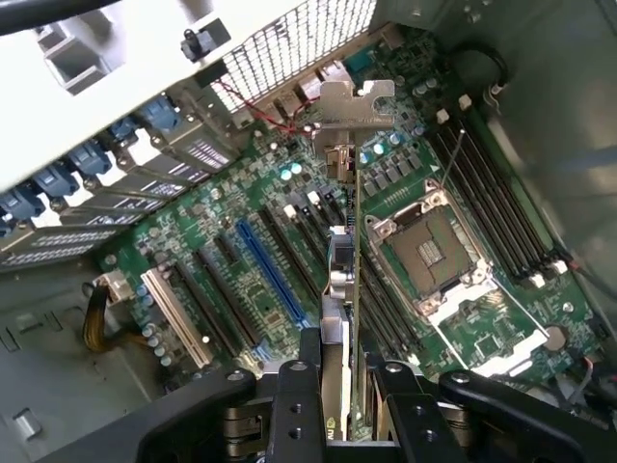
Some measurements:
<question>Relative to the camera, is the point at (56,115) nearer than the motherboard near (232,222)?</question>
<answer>yes</answer>
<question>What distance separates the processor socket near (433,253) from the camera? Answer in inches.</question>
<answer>Maybe 11.9 inches.</answer>
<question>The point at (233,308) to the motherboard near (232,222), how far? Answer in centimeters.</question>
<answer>That's roughly 6.7 centimeters.</answer>
